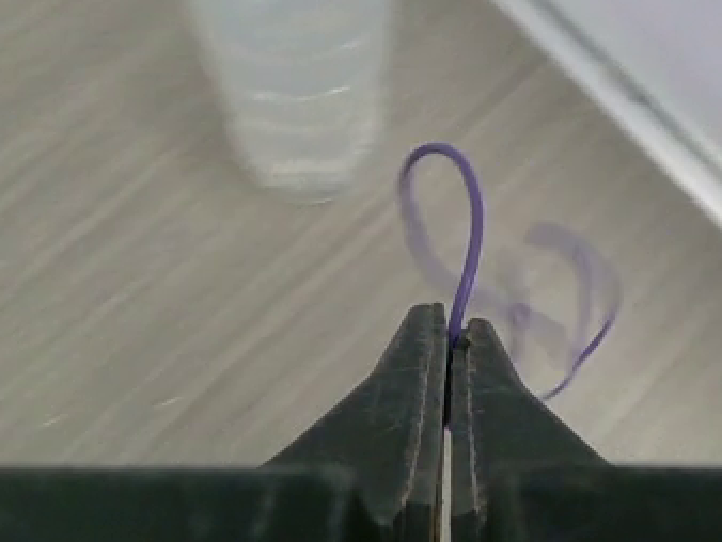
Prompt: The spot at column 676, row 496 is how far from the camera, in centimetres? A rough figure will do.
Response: 3cm from the camera.

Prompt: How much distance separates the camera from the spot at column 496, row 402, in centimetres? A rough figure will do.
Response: Looks like 10cm.

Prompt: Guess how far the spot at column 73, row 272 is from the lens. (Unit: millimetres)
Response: The camera is 385mm from the spot at column 73, row 272.

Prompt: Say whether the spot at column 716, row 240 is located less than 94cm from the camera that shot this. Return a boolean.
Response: true

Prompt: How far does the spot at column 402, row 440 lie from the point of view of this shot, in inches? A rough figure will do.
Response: The camera is 4in from the spot at column 402, row 440.

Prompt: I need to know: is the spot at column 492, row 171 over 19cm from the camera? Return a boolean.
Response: true

